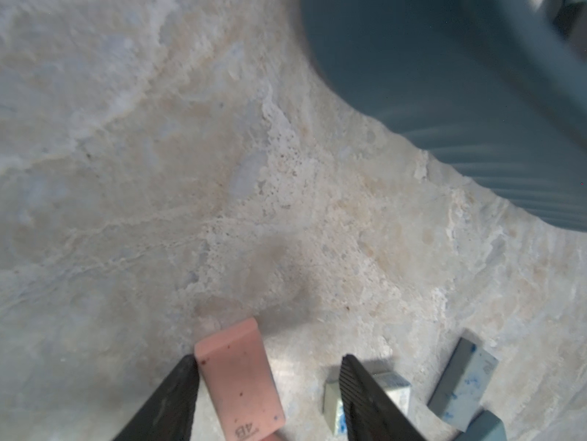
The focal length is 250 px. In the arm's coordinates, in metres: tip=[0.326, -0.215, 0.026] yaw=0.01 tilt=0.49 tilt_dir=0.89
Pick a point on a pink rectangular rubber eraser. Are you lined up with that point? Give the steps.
Pink rectangular rubber eraser: pixel (230, 354)
Going straight down, the gripper lands at: (269, 361)
Offset right in the image ≈ -0.015 m
Offset up in the image ≈ 0.005 m
Image right, in the arm's axes = (cos(yaw), sin(yaw)) = (cos(0.01), sin(0.01)) = (1.000, 0.010)
Image up, in the arm's axes = (-sin(yaw), cos(yaw)) = (-0.010, 1.000)
Move = offset right · image right + offset up · image up = -0.015 · (1.000, 0.010) + 0.005 · (-0.010, 1.000) = (-0.015, 0.005) m
New position = tip + move = (0.326, -0.215) + (-0.015, 0.005) = (0.311, -0.210) m
Distance to move = √((-0.015)² + 0.005²) = 0.016 m
Lined up (within 0.02 m)? 0.016 < 0.02, so yes
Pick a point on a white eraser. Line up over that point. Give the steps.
White eraser: pixel (394, 384)
Going straight down, the gripper lands at: (269, 361)
Offset right in the image ≈ 0.064 m
Offset up in the image ≈ -0.026 m
Image right, in the arm's axes = (cos(yaw), sin(yaw)) = (cos(0.01), sin(0.01)) = (1.000, 0.010)
Image up, in the arm's axes = (-sin(yaw), cos(yaw)) = (-0.010, 1.000)
Move = offset right · image right + offset up · image up = 0.064 · (1.000, 0.010) + (-0.026) · (-0.010, 1.000) = (0.064, -0.025) m
New position = tip + move = (0.326, -0.215) + (0.064, -0.025) = (0.390, -0.240) m
Distance to move = √(0.064² + (-0.025)²) = 0.069 m
Already lined up (within 0.02 m)? 0.069 ≥ 0.02, so no
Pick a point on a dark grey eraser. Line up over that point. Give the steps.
Dark grey eraser: pixel (465, 379)
Going straight down, the gripper lands at: (269, 361)
Offset right in the image ≈ 0.116 m
Offset up in the image ≈ -0.035 m
Image right, in the arm's axes = (cos(yaw), sin(yaw)) = (cos(0.01), sin(0.01)) = (1.000, 0.010)
Image up, in the arm's axes = (-sin(yaw), cos(yaw)) = (-0.010, 1.000)
Move = offset right · image right + offset up · image up = 0.116 · (1.000, 0.010) + (-0.035) · (-0.010, 1.000) = (0.116, -0.034) m
New position = tip + move = (0.326, -0.215) + (0.116, -0.034) = (0.442, -0.249) m
Distance to move = √(0.116² + (-0.034)²) = 0.121 m
Already lined up (within 0.02 m)? 0.121 ≥ 0.02, so no
